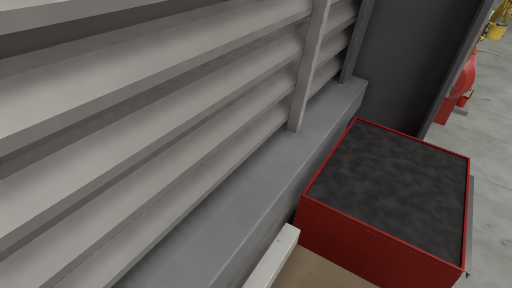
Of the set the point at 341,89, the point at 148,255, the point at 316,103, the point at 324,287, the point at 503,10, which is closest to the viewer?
the point at 148,255

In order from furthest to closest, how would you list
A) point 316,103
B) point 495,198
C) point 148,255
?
1. point 495,198
2. point 316,103
3. point 148,255

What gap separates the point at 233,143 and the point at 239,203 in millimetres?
163

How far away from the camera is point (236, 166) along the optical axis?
92.7 cm

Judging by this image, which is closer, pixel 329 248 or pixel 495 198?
pixel 329 248

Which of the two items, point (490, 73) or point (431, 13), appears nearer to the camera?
point (431, 13)

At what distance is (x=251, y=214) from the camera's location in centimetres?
85.9

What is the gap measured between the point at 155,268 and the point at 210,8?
1.709 ft

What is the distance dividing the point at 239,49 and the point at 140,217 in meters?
0.404

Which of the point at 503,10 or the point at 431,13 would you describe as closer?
the point at 431,13

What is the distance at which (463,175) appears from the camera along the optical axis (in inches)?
48.84

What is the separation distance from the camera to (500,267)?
216.0 centimetres

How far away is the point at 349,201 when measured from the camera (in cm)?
104.9

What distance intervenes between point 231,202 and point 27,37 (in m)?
0.623

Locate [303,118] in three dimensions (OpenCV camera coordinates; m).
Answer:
(0.177, -0.095, 1.281)

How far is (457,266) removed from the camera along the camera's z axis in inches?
34.95

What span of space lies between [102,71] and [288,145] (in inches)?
29.68

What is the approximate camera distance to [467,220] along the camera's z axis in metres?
1.097

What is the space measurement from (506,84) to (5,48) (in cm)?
597.6

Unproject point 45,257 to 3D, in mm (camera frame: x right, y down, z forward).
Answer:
(-292, 157, 478)

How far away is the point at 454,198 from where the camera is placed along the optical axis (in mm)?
1127

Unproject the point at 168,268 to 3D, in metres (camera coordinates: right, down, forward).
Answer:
(-0.180, 0.256, 0.708)

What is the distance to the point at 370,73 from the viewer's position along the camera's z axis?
1.636m
